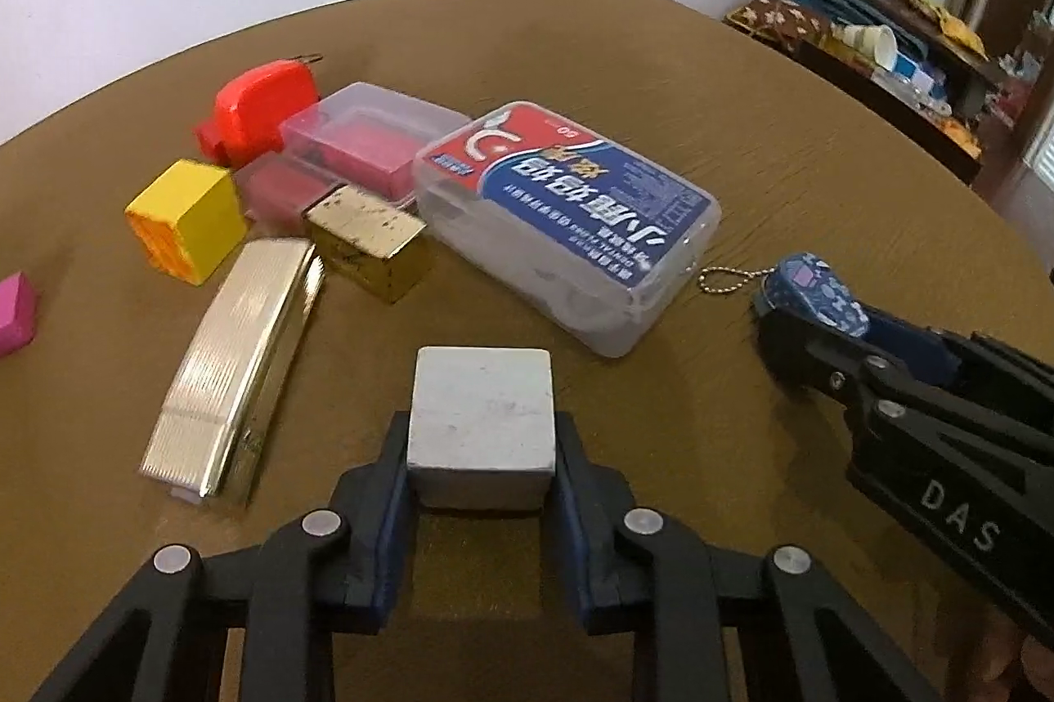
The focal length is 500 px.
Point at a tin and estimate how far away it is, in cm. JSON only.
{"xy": [814, 287], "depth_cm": 13.3}
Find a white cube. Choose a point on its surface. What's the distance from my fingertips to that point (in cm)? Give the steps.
Where the fingertips would meet: at (483, 429), depth ≈ 13.1 cm
White cube: at (483, 415), depth ≈ 9.4 cm
Forward = object depth - fingertip depth = 9.4 - 13.1 = -3.7 cm
Right of the fingertips ≈ 0.0 cm
Down from the fingertips ≈ -1.2 cm
Straight-line distance = sqrt(forward^2 + right^2 + down^2) = sqrt((-3.7)^2 + 0.0^2 + (-1.2)^2) = 3.9 cm
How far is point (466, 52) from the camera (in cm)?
28.2
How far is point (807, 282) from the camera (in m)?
0.134
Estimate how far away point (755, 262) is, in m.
0.175
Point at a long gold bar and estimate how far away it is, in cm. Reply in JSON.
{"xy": [242, 366], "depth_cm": 11.5}
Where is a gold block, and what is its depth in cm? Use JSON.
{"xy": [369, 238], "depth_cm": 14.5}
